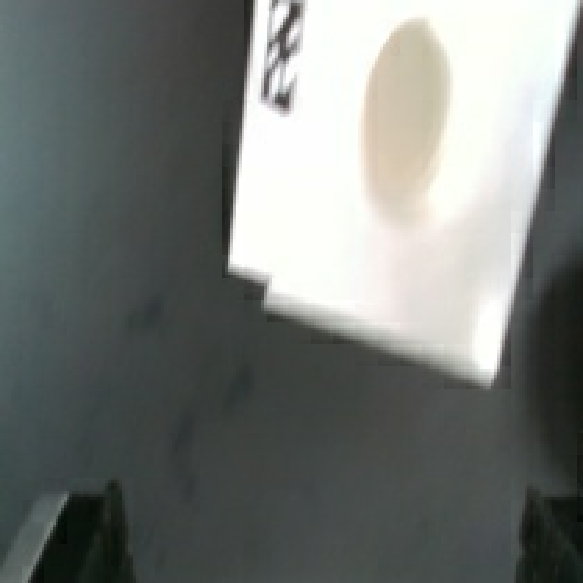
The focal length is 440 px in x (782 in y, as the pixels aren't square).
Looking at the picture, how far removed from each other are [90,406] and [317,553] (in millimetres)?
102

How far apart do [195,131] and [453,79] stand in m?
0.096

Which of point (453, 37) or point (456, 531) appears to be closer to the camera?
point (453, 37)

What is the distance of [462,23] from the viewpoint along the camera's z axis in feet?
0.316

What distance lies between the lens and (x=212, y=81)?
158 mm

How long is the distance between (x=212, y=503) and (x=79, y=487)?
2.24 inches

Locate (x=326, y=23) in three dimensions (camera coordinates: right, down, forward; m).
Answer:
(0.008, -0.033, 0.096)

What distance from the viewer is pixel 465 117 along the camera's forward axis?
3.93 inches

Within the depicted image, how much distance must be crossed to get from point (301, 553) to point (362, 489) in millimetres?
31

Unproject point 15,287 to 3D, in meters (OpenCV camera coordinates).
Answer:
(-0.109, -0.001, 0.174)

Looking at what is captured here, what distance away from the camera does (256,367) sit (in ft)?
0.579

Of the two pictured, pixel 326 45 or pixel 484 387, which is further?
pixel 484 387

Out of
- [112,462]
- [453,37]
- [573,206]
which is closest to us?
[453,37]

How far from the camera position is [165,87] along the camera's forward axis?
159 millimetres

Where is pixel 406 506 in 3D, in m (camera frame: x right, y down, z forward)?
(0.049, 0.051, 0.185)

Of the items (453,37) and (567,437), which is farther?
(567,437)

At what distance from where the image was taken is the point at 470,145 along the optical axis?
10.1 cm

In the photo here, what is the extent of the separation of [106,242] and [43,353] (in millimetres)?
39

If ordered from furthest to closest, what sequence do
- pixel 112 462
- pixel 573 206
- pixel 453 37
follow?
pixel 112 462, pixel 573 206, pixel 453 37

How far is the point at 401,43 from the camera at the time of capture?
9.7 centimetres

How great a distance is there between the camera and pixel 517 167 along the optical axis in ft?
0.327

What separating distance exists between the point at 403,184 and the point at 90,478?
15.2cm

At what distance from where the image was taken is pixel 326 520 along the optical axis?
0.615ft
